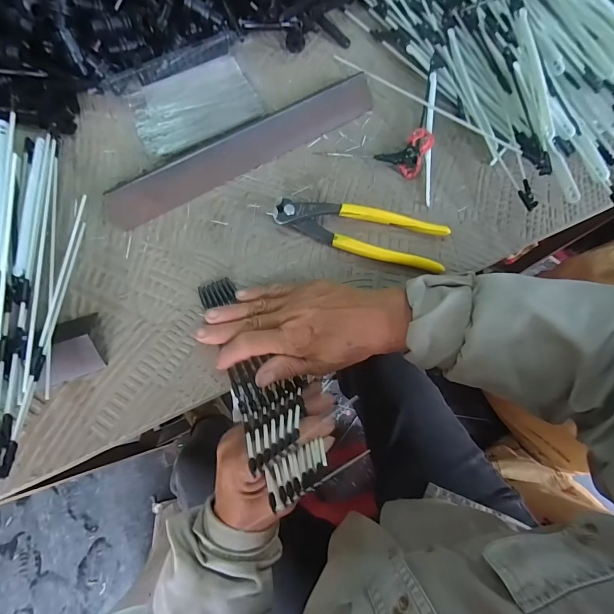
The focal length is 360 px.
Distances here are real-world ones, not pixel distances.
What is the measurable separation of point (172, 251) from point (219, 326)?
93 millimetres

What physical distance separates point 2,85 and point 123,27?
13.6 cm

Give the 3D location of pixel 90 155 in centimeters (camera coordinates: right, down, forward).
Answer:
(-21.9, -15.4, 37.0)

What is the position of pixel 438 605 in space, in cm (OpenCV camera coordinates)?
(7.6, 17.2, 21.0)

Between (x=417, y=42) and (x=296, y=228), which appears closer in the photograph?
(x=296, y=228)

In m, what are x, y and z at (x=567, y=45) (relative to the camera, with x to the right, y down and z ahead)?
(0.262, -0.263, 0.367)

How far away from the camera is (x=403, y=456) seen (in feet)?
1.61

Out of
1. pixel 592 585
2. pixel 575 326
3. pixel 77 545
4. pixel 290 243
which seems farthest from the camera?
pixel 77 545

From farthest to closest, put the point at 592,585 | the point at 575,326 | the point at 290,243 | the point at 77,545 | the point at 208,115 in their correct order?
the point at 77,545 > the point at 208,115 > the point at 290,243 > the point at 575,326 > the point at 592,585

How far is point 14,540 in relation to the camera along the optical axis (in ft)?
3.20

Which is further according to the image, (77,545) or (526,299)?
(77,545)

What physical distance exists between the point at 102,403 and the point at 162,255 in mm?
138

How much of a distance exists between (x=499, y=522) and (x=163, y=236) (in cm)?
44.7

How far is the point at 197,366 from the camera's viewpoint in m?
0.31

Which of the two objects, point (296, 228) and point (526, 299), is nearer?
point (526, 299)

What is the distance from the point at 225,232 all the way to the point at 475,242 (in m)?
0.24

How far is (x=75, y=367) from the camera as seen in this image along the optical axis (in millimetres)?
294

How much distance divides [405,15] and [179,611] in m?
0.59

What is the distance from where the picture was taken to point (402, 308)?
288 millimetres

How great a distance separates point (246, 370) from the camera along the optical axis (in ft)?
1.01

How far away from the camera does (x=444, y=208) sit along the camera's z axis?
0.37 meters

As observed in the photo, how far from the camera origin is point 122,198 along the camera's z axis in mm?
328

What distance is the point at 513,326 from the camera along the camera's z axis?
252 millimetres
